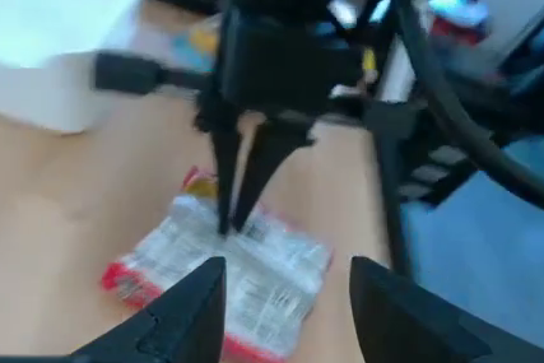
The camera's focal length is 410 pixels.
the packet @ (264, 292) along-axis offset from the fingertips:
0.140 meters
